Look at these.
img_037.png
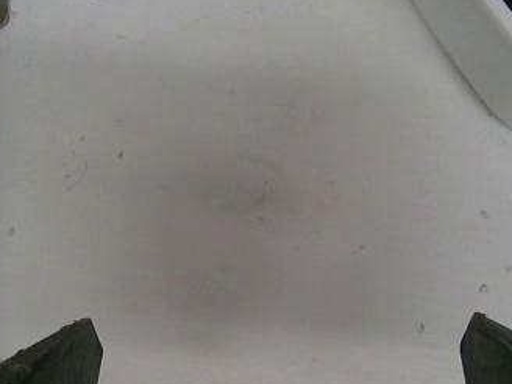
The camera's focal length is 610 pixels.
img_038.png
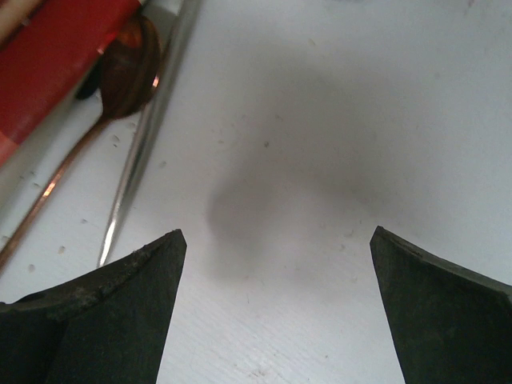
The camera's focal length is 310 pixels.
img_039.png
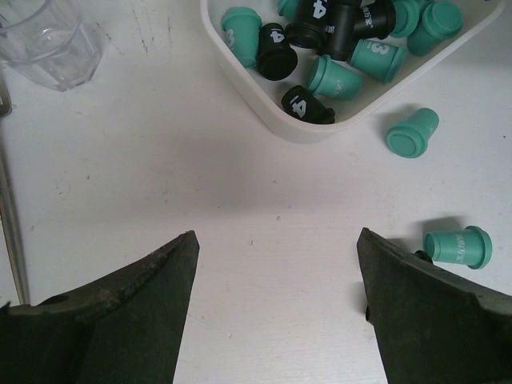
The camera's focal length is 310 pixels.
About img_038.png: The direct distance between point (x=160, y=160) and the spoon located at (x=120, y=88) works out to 0.04 meters.
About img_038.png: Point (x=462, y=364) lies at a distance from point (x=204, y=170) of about 0.14 meters.
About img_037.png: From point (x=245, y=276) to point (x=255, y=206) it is 0.03 meters.
